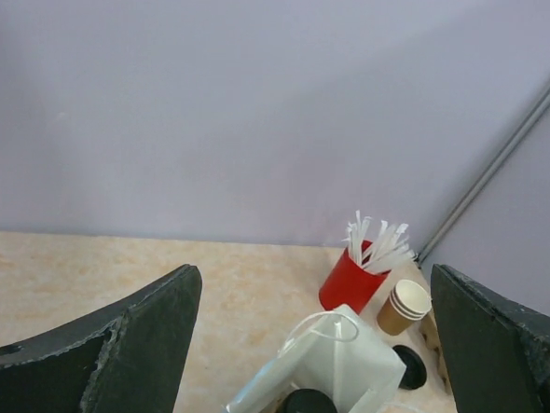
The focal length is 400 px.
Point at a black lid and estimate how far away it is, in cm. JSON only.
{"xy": [413, 381], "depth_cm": 81.9}
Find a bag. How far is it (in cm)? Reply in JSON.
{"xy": [336, 359], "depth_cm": 56.5}
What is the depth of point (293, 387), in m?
0.613
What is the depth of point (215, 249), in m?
0.900
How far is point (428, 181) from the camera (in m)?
1.024
